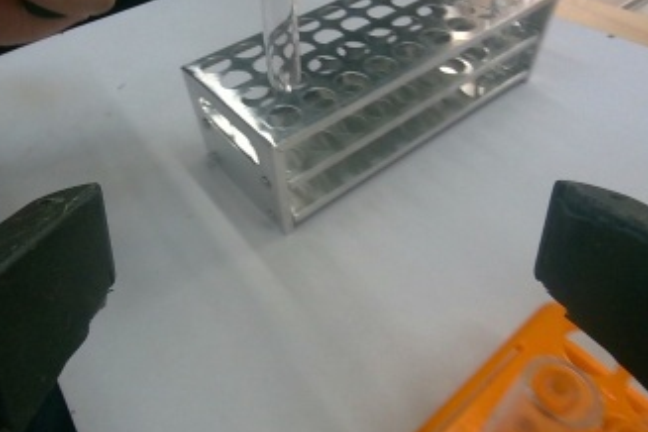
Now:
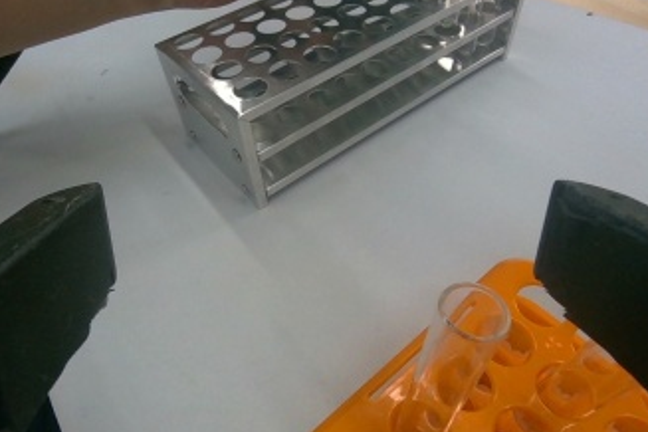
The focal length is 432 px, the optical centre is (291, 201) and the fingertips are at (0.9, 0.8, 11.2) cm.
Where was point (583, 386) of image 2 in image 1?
out of view
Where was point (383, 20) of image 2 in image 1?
[411, 45]
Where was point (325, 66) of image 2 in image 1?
[360, 94]
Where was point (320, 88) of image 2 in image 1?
[351, 115]
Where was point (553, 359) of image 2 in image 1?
[610, 412]
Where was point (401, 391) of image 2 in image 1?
out of view
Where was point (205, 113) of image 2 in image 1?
[232, 137]
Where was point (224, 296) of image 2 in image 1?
[252, 327]
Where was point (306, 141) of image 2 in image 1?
[334, 168]
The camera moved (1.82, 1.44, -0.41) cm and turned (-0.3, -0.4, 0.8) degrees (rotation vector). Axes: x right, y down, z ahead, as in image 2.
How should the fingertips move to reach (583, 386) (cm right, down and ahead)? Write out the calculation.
Same point in image 1: out of view, so can't triangulate
Depth by eye ≈ 14.0 cm
Right of the camera ≈ 9.6 cm
Down from the camera ≈ 6.1 cm
Offset = (right, down, depth) - fingertips = (9.6, 6.1, 14.0) - (0.9, 0.8, 11.2) = (8.7, 5.3, 2.8) cm
Between the fingers? no
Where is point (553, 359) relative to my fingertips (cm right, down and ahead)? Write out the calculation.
Same point in image 1: (610, 412)
Lens distortion: small
With the camera's turn undone = (610, 412) rotated by (0.3, 0.4, -0.8) degrees = (617, 406)
Shift in x = 617 - 553 = 64 px
Pixels from centre = 617 - 291 = 326 px
Depth = (focal length * move right - pixels from centre * move ahead) / shift = (432 * 1.82 - 326 * (-0.41)) / 64 = (786.24 - (-133.66)) / 64 = 919.9 / 64 = 14.4 cm
Right of the camera = (x - centre x) * depth / focal length = (553 - 291) * 14.4 / 432 = 8.7 cm
Down from the camera = (y - centre y) * depth / focal length = (359 - 201) * 14.4 / 432 = 5.3 cm
Offset = (right, down, depth) - fingertips = (8.7, 5.3, 14.4) - (0.9, 0.8, 11.2) = (7.8, 4.5, 3.2) cm
Between the fingers? no
